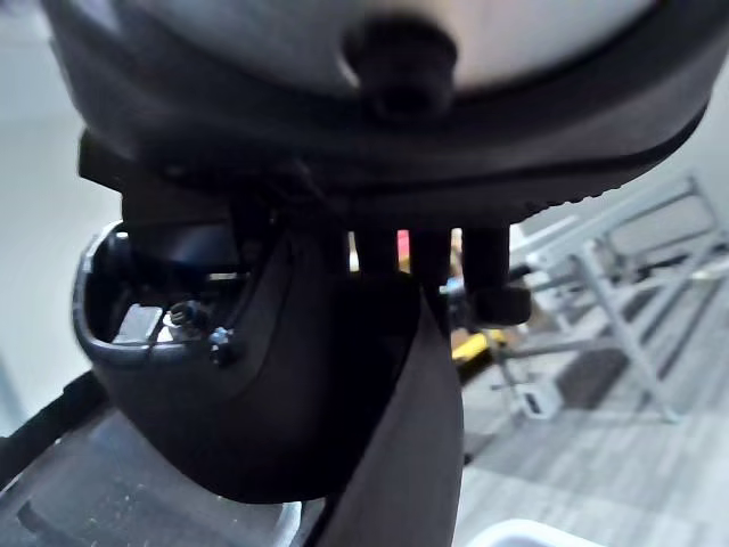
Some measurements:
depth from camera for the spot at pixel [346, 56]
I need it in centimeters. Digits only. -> 4.5
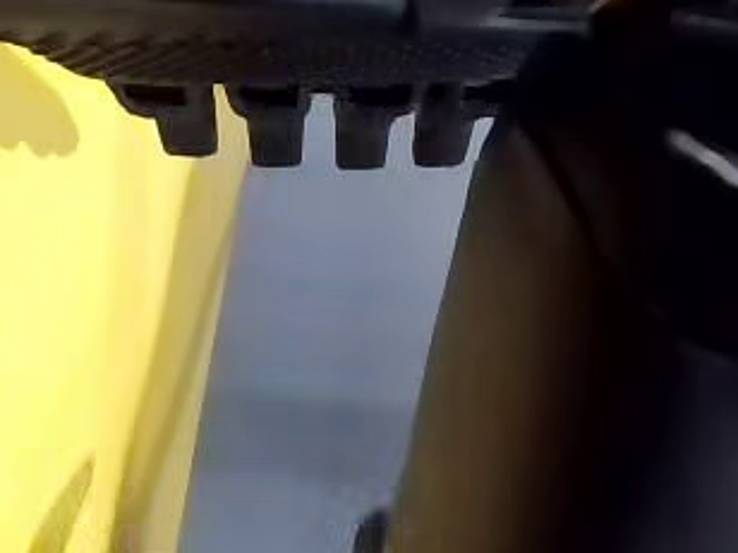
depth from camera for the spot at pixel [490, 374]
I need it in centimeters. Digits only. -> 6.0
